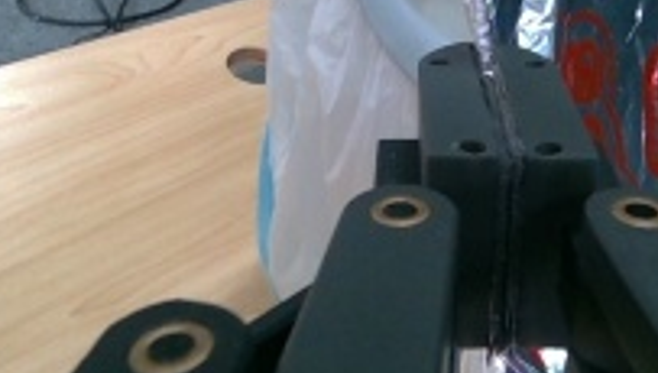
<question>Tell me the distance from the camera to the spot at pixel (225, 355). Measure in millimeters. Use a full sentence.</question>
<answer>In this image, the depth of the spot at pixel (225, 355) is roughly 64 mm.</answer>
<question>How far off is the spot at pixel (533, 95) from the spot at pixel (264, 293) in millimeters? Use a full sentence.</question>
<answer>Between the spot at pixel (264, 293) and the spot at pixel (533, 95), the distance is 364 mm.</answer>
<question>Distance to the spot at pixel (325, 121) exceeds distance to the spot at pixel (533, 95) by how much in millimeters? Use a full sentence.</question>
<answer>The camera's distance to the spot at pixel (325, 121) is greater than its distance to the spot at pixel (533, 95) by 170 mm.</answer>
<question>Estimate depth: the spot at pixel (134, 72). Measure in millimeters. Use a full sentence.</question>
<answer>The estimated depth of the spot at pixel (134, 72) from the camera is 564 mm.</answer>
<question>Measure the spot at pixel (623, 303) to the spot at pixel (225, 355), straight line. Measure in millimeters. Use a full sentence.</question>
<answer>The distance from the spot at pixel (623, 303) to the spot at pixel (225, 355) is 37 mm.</answer>
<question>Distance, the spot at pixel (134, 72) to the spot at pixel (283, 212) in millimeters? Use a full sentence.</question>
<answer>The distance separating the spot at pixel (134, 72) and the spot at pixel (283, 212) is roughly 287 mm.</answer>
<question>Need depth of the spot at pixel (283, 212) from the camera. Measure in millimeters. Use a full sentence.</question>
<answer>The picture puts the spot at pixel (283, 212) at a depth of 328 mm.</answer>
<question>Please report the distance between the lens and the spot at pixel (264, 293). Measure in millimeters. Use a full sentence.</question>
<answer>Along the camera's viewing axis, the spot at pixel (264, 293) is 451 mm out.</answer>
